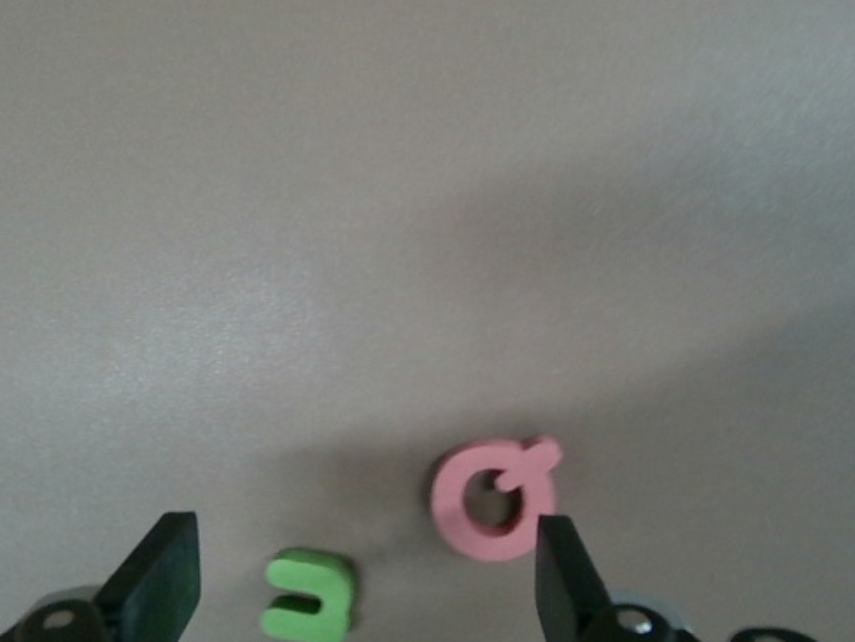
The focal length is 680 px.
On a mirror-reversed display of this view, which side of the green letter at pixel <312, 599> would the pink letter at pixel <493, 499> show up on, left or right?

Left.

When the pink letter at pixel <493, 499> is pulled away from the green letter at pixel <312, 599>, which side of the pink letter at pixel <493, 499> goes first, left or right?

Right.

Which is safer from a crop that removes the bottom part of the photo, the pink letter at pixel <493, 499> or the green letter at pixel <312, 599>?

The pink letter.

